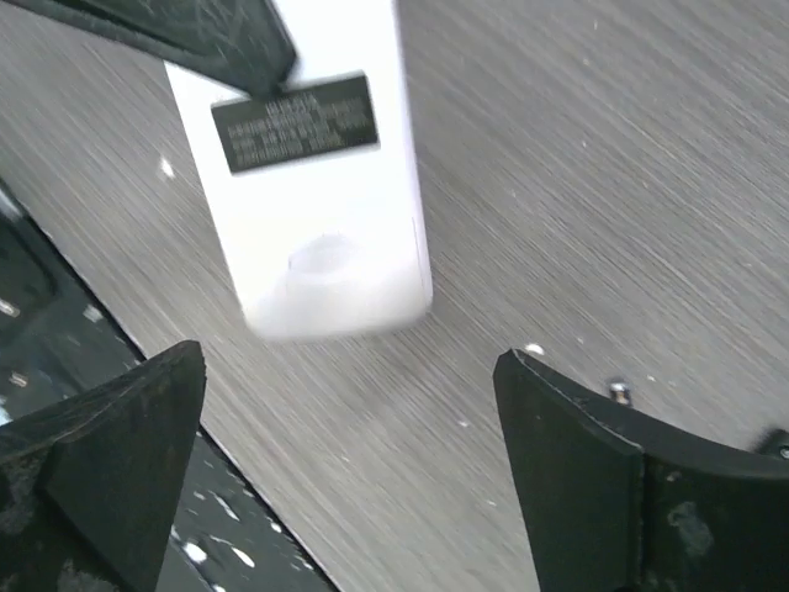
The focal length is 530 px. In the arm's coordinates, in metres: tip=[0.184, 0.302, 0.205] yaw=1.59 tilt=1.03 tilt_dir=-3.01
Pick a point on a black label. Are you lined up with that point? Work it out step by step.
Black label: pixel (295, 121)
Going straight down, the gripper lands at: (409, 365)
Error right in the image: about -0.005 m
Error up in the image: about 0.053 m
Image right, in the arm's axes = (cos(yaw), sin(yaw)) = (cos(1.59), sin(1.59)) = (-0.019, 1.000)
Image up, in the arm's axes = (-sin(yaw), cos(yaw)) = (-1.000, -0.019)
Move = error right * image right + error up * image up = -0.005 * (-0.019, 1.000) + 0.053 * (-1.000, -0.019) = (-0.053, -0.006) m
New position = tip + move = (0.184, 0.302) + (-0.053, -0.006) = (0.131, 0.296) m
Length of the move = sqrt((-0.053)^2 + (-0.006)^2) = 0.053 m
Lined up (within 0.02 m)? 0.053 >= 0.02, so no
